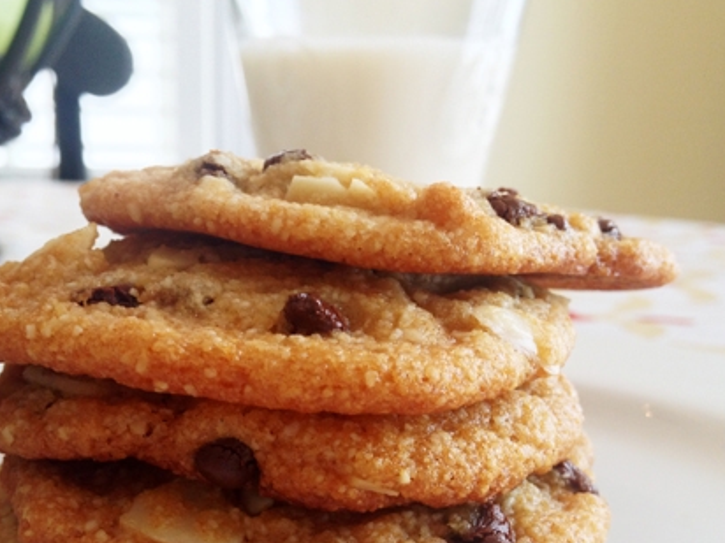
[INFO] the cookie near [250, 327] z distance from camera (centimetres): 18.0
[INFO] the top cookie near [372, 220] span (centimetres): 7.6
